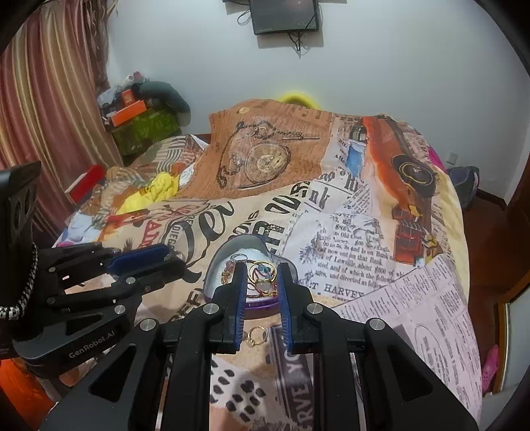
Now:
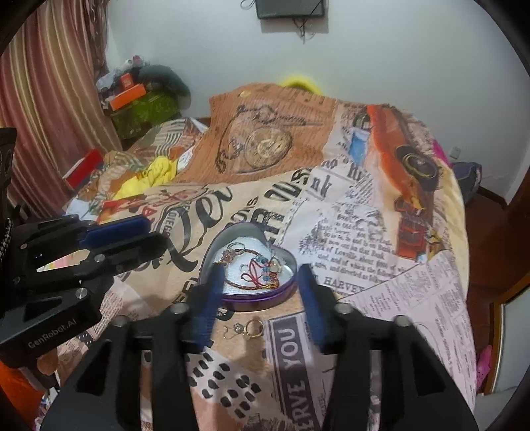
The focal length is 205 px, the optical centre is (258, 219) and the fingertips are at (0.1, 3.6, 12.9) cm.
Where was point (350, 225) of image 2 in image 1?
[348, 234]
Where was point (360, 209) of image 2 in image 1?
[357, 219]
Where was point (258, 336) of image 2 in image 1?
[261, 342]
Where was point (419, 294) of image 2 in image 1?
[418, 296]
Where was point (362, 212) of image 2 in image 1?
[359, 221]
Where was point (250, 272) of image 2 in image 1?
[253, 281]
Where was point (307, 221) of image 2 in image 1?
[307, 232]
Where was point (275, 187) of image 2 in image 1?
[275, 200]
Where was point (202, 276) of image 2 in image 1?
[207, 286]
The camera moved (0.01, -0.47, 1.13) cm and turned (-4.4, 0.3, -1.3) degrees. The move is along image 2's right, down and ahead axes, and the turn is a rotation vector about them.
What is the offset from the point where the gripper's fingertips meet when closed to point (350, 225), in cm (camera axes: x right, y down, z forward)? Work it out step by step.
Match in image 1: (348, 234)
Lens distortion: small
Corrected for the turn = (348, 234) rotated by (4.4, -0.3, 1.3) degrees = (346, 220)
Parallax in y = 220 - 225 = -5 px, too small to triangulate
Estimated depth ≈ 25.2 cm
Right of the camera ≈ 12.3 cm
Down from the camera ≈ 0.8 cm
From the fingertips = (right, down, depth) - fingertips = (12.3, 0.8, 25.2) - (0.1, 3.6, 12.9) = (12.2, -2.8, 12.3) cm
Between the fingers? no
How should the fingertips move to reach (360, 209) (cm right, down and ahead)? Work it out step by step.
Match in image 1: (357, 219)
Lens distortion: small
Corrected for the turn = (357, 219) rotated by (4.4, -0.3, 1.3) degrees = (356, 205)
Parallax in x = 356 - 360 = -4 px, too small to triangulate
Estimated depth ≈ 26.2 cm
Right of the camera ≈ 14.3 cm
Down from the camera ≈ -1.3 cm
From the fingertips = (right, down, depth) - fingertips = (14.3, -1.3, 26.2) - (0.1, 3.6, 12.9) = (14.2, -4.9, 13.3) cm
Between the fingers? no
